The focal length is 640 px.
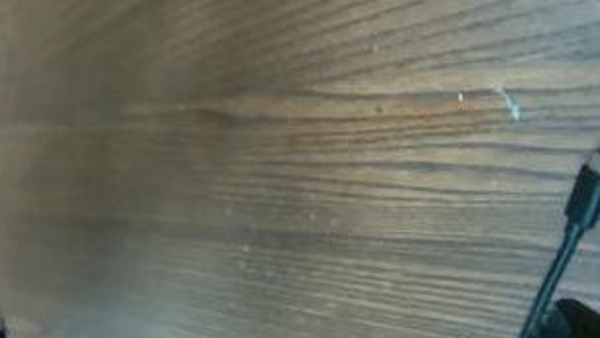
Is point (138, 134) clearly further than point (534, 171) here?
Yes

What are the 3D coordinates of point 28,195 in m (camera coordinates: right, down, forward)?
(-0.213, 0.020, 0.498)

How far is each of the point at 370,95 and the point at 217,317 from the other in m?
0.173

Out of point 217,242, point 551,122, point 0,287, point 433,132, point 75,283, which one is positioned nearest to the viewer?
point 551,122

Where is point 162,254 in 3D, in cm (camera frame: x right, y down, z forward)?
(-8.7, 5.3, 40.7)

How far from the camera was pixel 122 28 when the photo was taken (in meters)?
0.391

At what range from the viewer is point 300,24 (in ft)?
1.004

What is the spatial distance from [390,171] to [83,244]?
0.867ft

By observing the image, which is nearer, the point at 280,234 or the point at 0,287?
the point at 280,234

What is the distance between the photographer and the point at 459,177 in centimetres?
27.2

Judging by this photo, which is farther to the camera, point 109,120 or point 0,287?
point 0,287

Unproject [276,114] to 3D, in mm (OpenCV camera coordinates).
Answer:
(-12, -28, 327)

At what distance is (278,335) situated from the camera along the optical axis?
1.168 ft

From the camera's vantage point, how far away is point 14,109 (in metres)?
0.490

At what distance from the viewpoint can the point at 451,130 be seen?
269mm

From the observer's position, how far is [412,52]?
27.2 centimetres

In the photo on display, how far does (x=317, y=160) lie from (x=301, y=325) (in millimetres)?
90

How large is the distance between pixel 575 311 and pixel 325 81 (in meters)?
0.221

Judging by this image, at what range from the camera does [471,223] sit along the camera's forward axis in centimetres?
27.2

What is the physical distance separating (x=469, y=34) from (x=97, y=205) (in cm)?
29.0

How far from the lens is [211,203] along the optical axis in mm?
369

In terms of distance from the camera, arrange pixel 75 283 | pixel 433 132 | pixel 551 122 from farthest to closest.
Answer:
pixel 75 283, pixel 433 132, pixel 551 122

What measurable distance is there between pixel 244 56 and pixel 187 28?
4.6 centimetres
